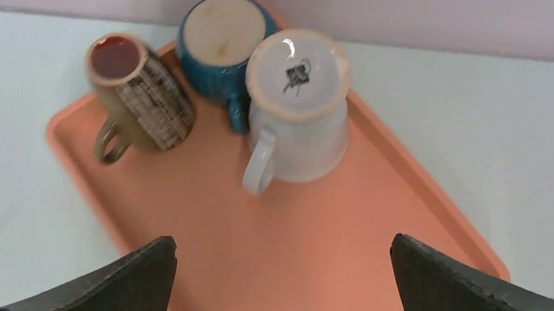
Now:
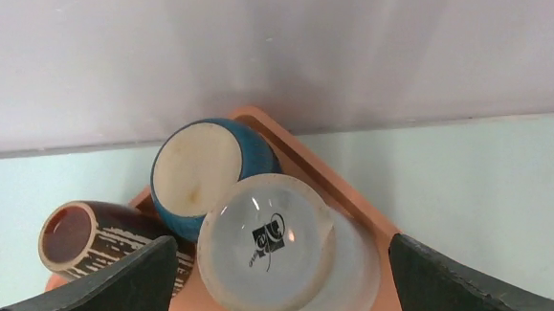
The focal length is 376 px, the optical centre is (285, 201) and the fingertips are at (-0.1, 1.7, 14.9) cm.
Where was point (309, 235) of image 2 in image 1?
[330, 74]
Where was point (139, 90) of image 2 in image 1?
out of view
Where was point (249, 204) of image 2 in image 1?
[286, 49]
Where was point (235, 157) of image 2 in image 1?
[260, 25]
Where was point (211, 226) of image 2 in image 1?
[258, 59]
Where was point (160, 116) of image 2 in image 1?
out of view
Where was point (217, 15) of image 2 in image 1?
out of view
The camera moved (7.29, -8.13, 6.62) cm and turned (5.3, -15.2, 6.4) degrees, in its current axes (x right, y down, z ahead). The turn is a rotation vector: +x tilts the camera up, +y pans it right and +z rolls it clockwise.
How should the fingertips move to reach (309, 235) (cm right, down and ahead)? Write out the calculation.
Match in image 1: (330, 74)
Lens distortion: small
Corrected for the turn = (330, 74) rotated by (-5.3, 15.2, -6.4) degrees = (421, 95)
Disparity in y = 95 - 235 = -140 px
Pixels from centre = 95 - 201 = -106 px
Depth = (focal length × move down - pixels from centre × move ahead) / disparity = (376 × (-8.13) - (-106) × 6.62) / (-140) = (-3056.88 - (-701.72)) / (-140) = -2355.16 / (-140) = 16.8 cm
Right of the camera = (x - centre x) × depth / focal length = (309 - 285) × 16.8 / 376 = 1.1 cm
Down from the camera = (y - centre y) × depth / focal length = (235 - 201) × 16.8 / 376 = 1.5 cm
From the fingertips = (right, down, depth) - fingertips = (1.1, 1.5, 16.8) - (-0.1, 1.7, 14.9) = (1.2, -0.2, 1.9) cm
Between the fingers? maybe
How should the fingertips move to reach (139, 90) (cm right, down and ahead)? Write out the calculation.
Match in image 1: out of view, so can't triangulate
Estimated depth ≈ 28.4 cm
Right of the camera ≈ -11.2 cm
Down from the camera ≈ -8.5 cm
From the fingertips = (right, down, depth) - fingertips = (-11.2, -8.5, 28.4) - (-0.1, 1.7, 14.9) = (-11.1, -10.2, 13.5) cm
Between the fingers? no
